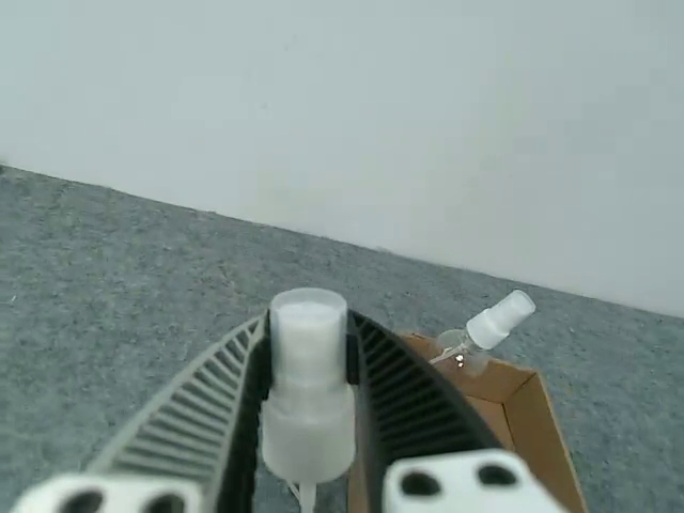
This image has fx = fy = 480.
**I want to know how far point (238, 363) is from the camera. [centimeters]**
About 10.7 centimeters

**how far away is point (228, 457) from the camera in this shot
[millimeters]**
About 83 millimeters

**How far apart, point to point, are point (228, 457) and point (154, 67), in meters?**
About 0.503 meters

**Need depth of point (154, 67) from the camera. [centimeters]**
About 49.5 centimeters

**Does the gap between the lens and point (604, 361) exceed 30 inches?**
No

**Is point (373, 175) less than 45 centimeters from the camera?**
No

